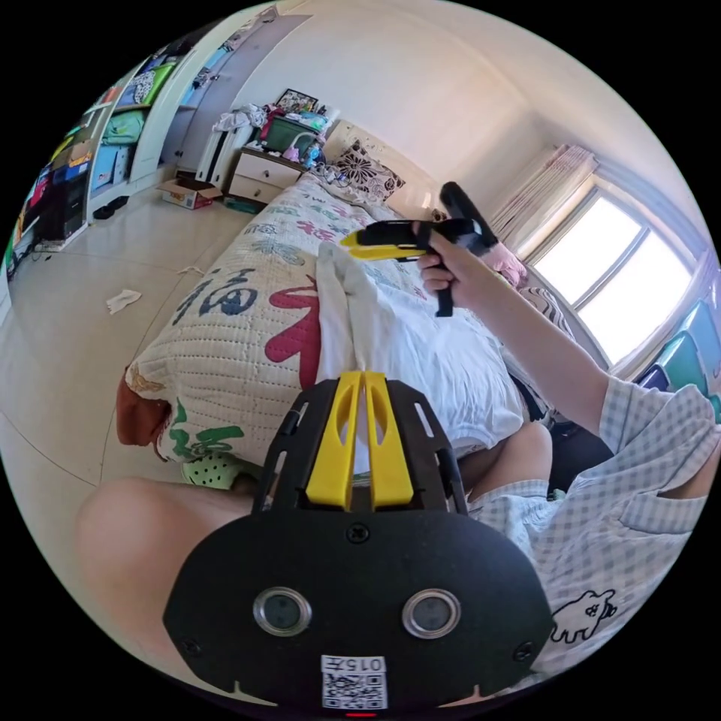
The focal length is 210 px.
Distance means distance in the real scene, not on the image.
Euclidean distance pixel x=206, y=326 to pixel x=285, y=221: 14.9 inches
measured depth of pixel x=285, y=221: 15.1 inches
pixel x=421, y=435 camera depth: 3.1 inches
farther of pixel x=360, y=328 and pixel x=257, y=444: Pixel x=360, y=328
pixel x=206, y=326 camera range: 5.7 inches
depth reading for pixel x=483, y=361: 19.0 inches
pixel x=493, y=363 range from camera: 20.5 inches
